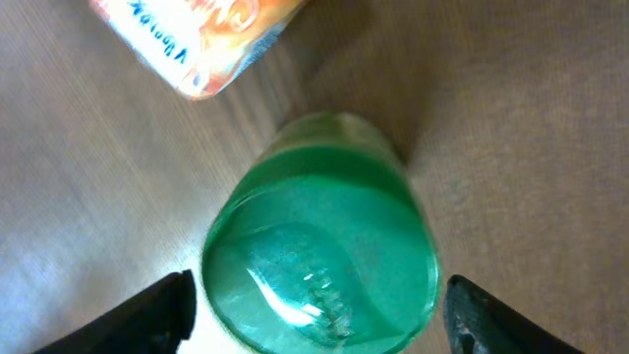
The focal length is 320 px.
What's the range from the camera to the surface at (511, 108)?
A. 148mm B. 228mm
A
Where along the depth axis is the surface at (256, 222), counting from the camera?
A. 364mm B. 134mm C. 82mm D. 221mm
C
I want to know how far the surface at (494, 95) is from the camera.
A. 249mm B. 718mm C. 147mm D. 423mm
C
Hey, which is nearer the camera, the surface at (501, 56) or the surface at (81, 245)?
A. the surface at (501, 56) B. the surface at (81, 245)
A
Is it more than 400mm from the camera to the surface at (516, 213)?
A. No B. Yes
A
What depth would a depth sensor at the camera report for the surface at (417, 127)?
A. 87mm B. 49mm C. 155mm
C
